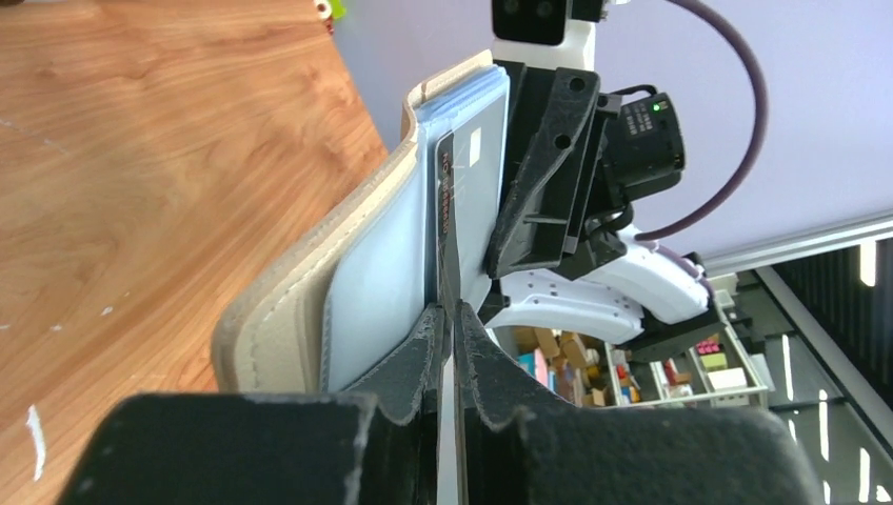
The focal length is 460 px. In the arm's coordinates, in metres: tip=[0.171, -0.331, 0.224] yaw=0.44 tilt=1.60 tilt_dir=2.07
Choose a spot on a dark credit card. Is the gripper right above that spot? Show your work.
Dark credit card: at (445, 210)
Going straight down, the gripper lands at: (53, 426)
Gap right in the image ~ -0.032 m (as if seen from straight overhead; perspective puts the point's pixel right of the landing spot)
Gap up in the image ~ 0.009 m
Image right, in the arm's axes = (cos(yaw), sin(yaw)) = (cos(0.44), sin(0.44)) = (0.905, 0.426)
Image up, in the arm's axes = (-sin(yaw), cos(yaw)) = (-0.426, 0.905)
Move = gap right * image right + gap up * image up = -0.032 * (0.905, 0.426) + 0.009 * (-0.426, 0.905) = (-0.033, -0.005) m
New position = tip + move = (0.171, -0.331) + (-0.033, -0.005) = (0.138, -0.336) m
Distance to move = sqrt((-0.033)**2 + (-0.005)**2) = 0.033 m
Lined up (within 0.02 m)? 0.033 >= 0.02, so no
